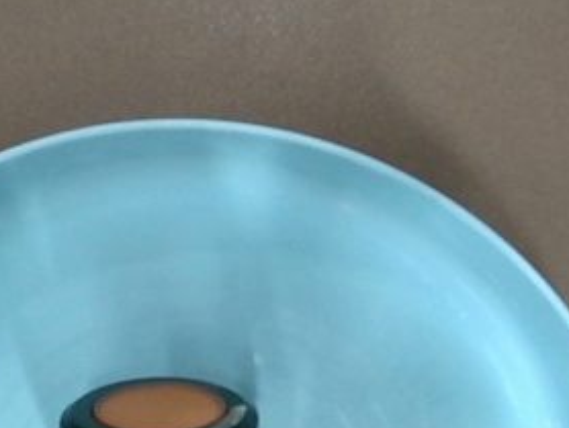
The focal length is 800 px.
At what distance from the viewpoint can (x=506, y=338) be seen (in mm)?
164

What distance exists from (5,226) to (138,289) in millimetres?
30

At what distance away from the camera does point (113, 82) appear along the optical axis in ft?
0.538

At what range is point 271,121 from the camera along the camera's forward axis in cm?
16.7

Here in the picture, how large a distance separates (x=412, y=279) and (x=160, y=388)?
2.17 inches

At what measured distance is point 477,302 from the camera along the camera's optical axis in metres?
0.163

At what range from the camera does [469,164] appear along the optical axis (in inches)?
6.71

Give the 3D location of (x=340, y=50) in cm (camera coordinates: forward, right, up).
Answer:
(16.5, 1.1, 3.4)

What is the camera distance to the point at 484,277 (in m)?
0.160

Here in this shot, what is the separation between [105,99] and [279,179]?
0.134 ft

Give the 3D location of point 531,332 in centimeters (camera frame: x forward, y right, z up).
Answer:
(16.2, 4.9, -2.4)

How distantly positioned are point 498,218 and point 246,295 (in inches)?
2.20

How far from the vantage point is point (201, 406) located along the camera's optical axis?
14.4 cm

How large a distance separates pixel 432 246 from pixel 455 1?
50 mm

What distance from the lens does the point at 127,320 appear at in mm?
166

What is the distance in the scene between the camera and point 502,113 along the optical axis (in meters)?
0.169

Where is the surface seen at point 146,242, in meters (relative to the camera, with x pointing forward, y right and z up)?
(0.162, -0.029, -0.006)

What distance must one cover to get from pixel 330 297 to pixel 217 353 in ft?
0.087
